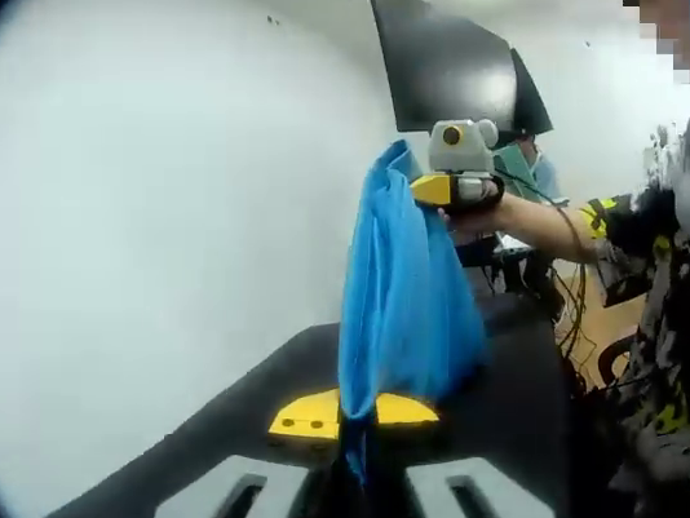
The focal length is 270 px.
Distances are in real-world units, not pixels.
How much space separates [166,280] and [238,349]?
263 mm

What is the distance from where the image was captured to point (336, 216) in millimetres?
1182

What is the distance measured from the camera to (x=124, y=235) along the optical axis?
18.33 inches

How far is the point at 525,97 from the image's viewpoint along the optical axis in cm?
66.0

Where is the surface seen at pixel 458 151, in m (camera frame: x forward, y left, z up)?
(0.287, -0.133, 0.128)

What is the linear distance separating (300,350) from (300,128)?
3.000ft

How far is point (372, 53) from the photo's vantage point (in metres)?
2.08

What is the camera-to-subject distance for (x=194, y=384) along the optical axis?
0.53 meters

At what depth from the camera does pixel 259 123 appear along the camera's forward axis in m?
0.89

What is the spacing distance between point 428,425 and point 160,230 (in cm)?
68.0

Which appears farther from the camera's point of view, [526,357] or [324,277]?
[324,277]

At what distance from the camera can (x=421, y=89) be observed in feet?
1.56

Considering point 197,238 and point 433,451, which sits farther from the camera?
point 197,238

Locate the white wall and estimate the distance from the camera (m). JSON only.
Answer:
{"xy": [156, 217], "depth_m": 0.543}

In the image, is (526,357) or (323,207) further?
(323,207)

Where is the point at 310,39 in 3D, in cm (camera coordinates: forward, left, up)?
(137.0, 24.2, 145.8)

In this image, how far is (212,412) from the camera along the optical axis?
0.49 meters

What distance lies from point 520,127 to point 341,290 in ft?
3.02

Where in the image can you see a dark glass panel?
(447, 69)

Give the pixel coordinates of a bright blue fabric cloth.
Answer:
(401, 296)

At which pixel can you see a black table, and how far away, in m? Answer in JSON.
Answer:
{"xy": [525, 392], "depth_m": 0.262}
